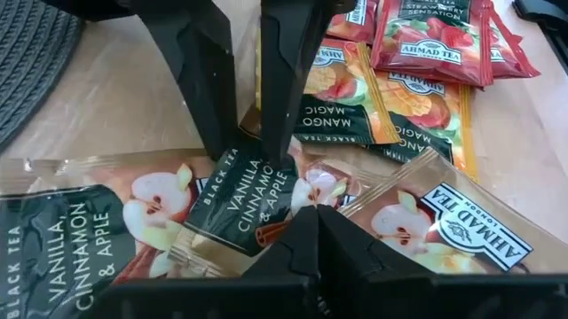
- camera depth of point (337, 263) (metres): 0.077
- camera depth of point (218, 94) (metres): 0.121
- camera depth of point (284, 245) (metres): 0.072
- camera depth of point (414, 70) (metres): 0.166
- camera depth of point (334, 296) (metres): 0.082
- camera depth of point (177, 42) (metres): 0.110
